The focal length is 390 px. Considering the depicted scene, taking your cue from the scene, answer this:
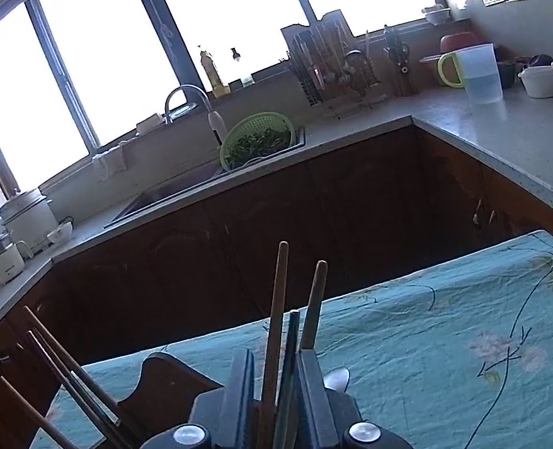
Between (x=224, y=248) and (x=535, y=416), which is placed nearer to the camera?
(x=535, y=416)

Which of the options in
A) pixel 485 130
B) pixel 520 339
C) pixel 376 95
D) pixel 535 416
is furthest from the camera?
pixel 376 95

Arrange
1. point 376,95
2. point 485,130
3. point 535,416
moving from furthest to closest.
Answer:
point 376,95, point 485,130, point 535,416

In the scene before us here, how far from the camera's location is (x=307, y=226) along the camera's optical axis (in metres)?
1.19

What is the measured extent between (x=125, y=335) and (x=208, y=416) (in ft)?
4.87

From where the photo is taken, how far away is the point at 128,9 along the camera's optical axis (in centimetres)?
153.3

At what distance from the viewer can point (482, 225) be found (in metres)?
0.73

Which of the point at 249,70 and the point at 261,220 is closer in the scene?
the point at 261,220

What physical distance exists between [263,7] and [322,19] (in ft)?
1.08

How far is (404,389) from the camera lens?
0.987 feet

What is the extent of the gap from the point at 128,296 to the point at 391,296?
114.8 centimetres

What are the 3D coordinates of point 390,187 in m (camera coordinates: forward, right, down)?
(1.113, 0.336, -0.113)

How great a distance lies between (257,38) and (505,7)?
40.42 inches

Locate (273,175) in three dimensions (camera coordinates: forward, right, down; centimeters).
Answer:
(114.3, -0.8, -14.5)

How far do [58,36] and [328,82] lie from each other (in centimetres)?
137.7

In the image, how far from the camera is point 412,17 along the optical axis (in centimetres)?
148.3

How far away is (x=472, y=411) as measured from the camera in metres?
0.25

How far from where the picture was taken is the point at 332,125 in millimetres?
1256

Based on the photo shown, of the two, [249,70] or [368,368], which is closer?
[368,368]

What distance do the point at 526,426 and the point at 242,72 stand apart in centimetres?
167.6

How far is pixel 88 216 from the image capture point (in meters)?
1.72

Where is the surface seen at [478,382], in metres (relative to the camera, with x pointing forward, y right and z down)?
(0.272, 0.171, 0.128)

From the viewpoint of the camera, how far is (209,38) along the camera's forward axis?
5.170 feet
